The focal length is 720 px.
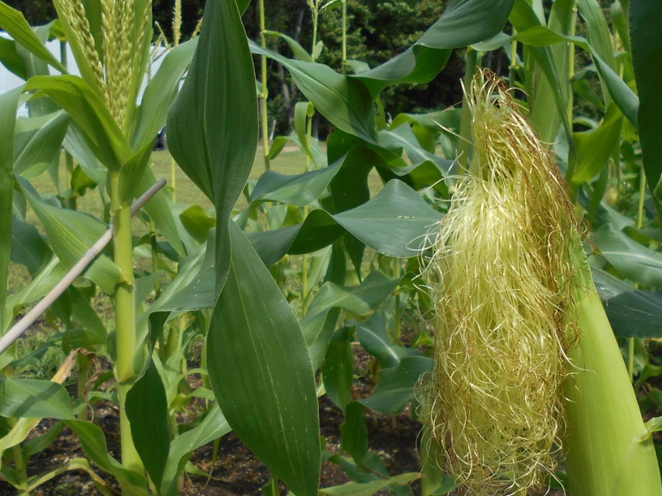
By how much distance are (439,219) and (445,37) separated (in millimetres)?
301

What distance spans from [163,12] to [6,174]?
26.2 meters

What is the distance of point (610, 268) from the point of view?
170cm

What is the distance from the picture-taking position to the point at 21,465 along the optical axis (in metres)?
2.15

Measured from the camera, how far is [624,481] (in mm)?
670

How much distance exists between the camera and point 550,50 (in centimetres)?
140

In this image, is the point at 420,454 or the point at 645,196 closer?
the point at 420,454

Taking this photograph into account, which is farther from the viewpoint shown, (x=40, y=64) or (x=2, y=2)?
(x=40, y=64)

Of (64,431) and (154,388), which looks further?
(64,431)

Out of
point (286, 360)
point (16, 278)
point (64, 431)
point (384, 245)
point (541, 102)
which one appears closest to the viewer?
point (286, 360)

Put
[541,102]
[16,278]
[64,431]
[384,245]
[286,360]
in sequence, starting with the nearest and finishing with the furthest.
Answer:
1. [286,360]
2. [384,245]
3. [541,102]
4. [64,431]
5. [16,278]

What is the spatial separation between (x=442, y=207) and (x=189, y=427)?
64.7 inches

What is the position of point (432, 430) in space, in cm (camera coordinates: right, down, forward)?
(12, 22, 85)

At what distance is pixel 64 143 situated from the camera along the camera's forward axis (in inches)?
78.6

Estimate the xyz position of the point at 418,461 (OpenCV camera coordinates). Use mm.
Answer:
(307, 747, 2461)

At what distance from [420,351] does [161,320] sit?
3.92ft

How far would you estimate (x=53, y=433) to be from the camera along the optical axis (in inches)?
86.0

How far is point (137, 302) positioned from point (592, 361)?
1.27 metres

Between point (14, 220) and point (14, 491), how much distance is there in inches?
39.9

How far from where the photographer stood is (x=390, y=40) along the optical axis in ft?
60.2

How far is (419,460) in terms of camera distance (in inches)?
96.3

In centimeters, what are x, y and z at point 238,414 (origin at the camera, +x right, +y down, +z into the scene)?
(-9, 16, 68)

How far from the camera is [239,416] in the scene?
26.8 inches
